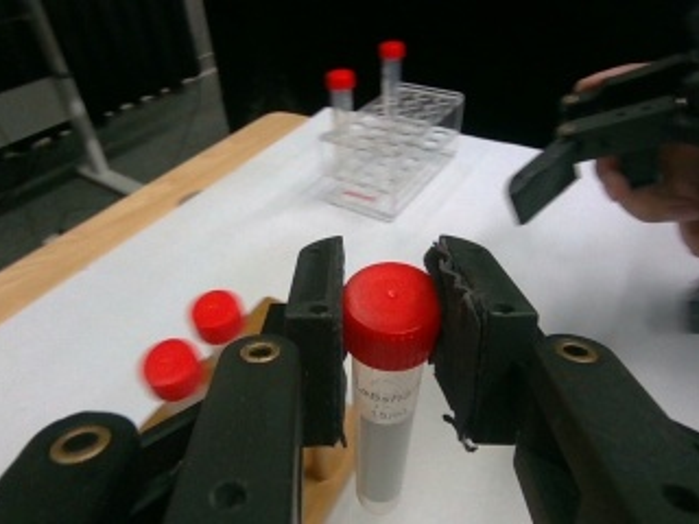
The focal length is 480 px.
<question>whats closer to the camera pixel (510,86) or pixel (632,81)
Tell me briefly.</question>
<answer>The nearer one is pixel (632,81).</answer>
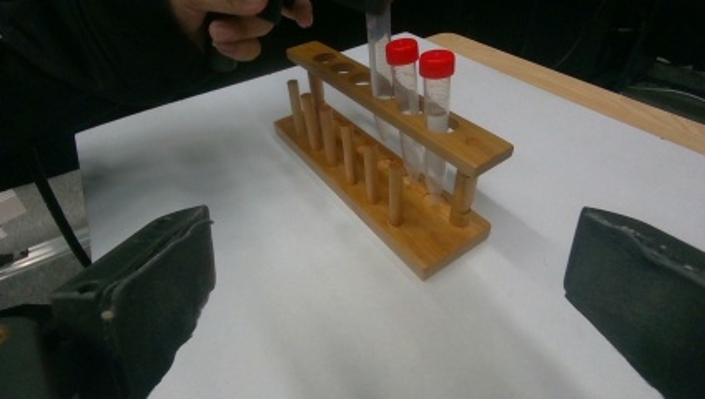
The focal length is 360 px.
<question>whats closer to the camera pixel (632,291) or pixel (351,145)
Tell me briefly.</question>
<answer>The nearer one is pixel (632,291).</answer>
